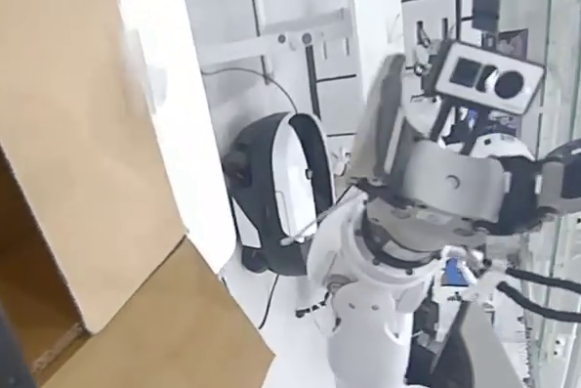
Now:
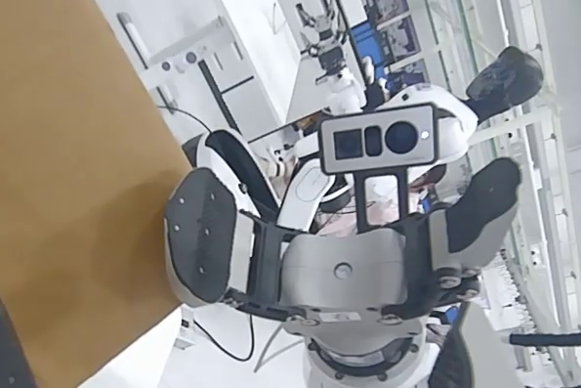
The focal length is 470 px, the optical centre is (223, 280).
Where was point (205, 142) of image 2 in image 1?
[289, 120]
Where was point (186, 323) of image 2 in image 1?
[213, 278]
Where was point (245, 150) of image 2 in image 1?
[321, 141]
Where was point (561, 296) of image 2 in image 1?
out of view
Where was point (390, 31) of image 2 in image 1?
hidden
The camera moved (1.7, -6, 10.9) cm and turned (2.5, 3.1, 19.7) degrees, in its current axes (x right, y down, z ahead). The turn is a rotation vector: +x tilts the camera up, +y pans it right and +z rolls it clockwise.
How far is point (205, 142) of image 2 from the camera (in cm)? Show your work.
In image 1: (289, 120)
Lens distortion: small
With the camera's turn undone = (289, 120) rotated by (-2.5, -3.1, -19.7) degrees = (210, 134)
Parallax in y = 134 − 142 = -8 px, too small to triangulate
Estimated depth ≈ 189.7 cm
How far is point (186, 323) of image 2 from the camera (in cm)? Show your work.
In image 1: (213, 278)
Lens distortion: small
With the camera's turn undone = (213, 278) rotated by (-2.5, -3.1, -19.7) degrees = (191, 306)
Parallax in y = 306 − 323 = -17 px
Pixels from centre = 306 − 280 = 26 px
Depth = (focal length × move down − pixels from centre × move ahead) ÷ parallax = (470 × (-6) − 26 × 10.9) ÷ (-17) = (-2820 − 283.4) ÷ (-17) = -3103.4 ÷ (-17) = 182.6 cm
